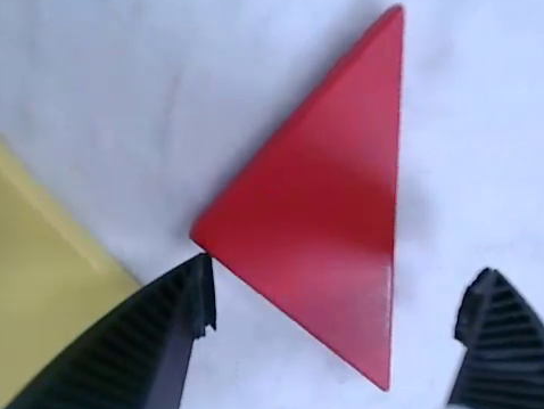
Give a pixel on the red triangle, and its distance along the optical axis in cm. 327,225, 12.0 centimeters
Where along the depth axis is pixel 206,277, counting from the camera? 12.1 centimeters
